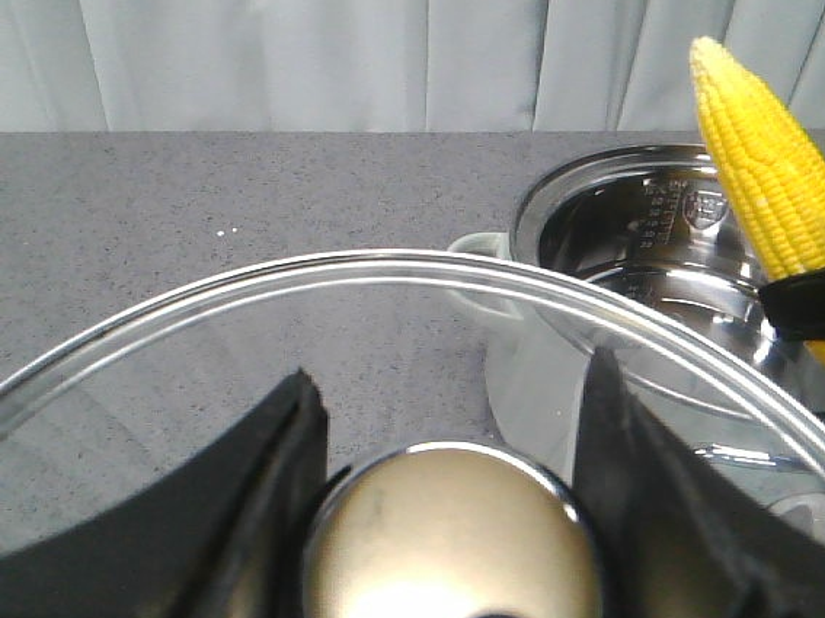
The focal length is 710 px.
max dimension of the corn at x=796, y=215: 122 millimeters
